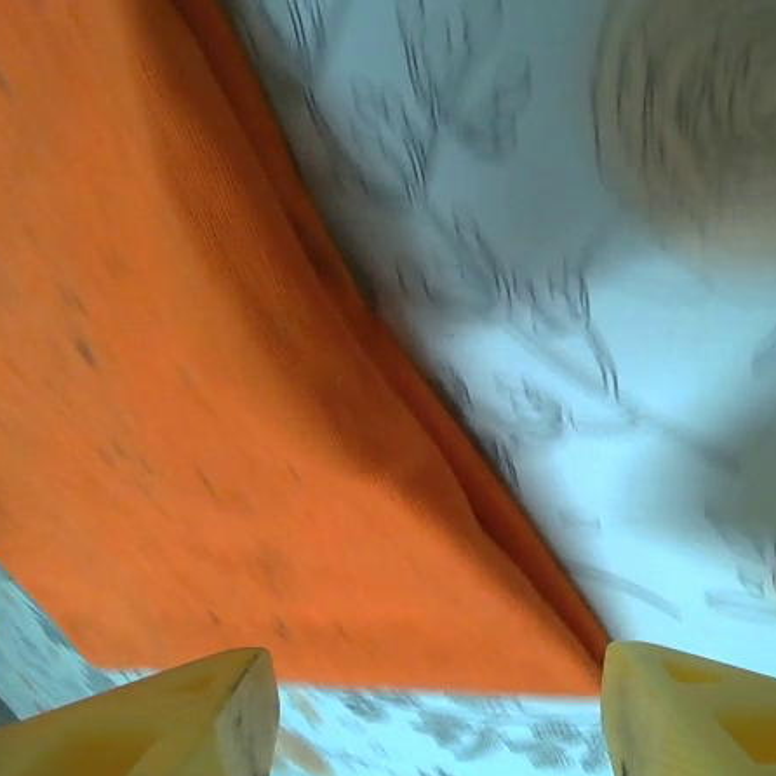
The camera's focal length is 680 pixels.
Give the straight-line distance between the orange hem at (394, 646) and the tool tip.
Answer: 60 mm
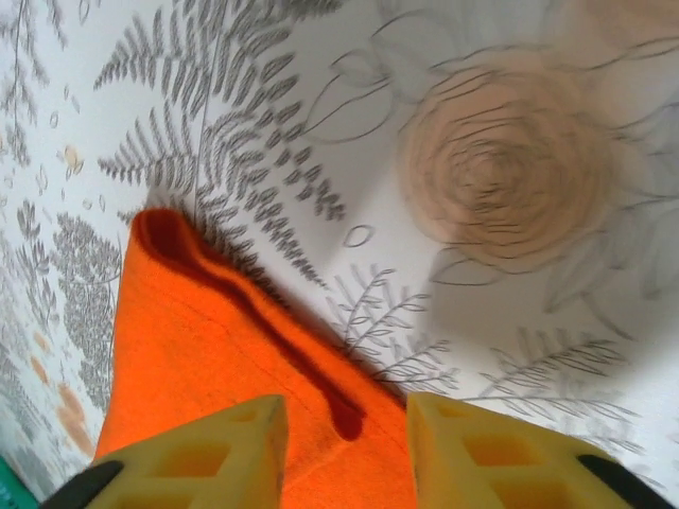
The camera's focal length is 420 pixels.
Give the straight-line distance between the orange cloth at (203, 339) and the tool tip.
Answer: 69 mm
